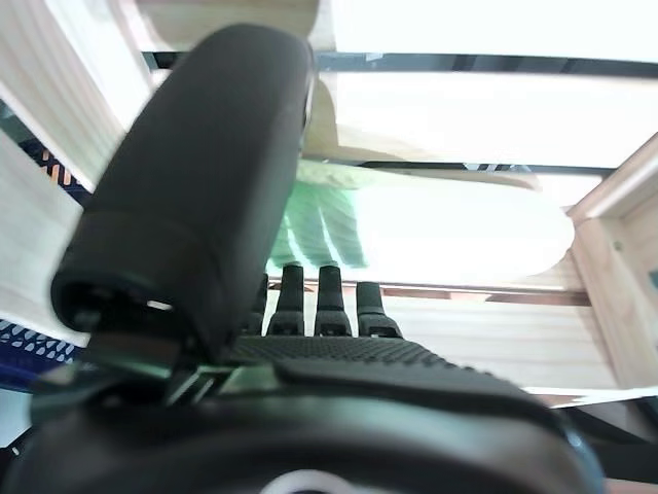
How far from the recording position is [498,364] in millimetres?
232

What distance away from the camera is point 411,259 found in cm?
20.0

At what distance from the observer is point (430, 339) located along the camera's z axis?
24.2cm

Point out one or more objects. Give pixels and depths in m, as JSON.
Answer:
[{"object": "cabbage", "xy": [432, 220], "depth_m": 0.191}]

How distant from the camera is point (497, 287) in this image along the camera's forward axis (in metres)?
0.26

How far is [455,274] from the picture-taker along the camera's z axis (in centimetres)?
20.8
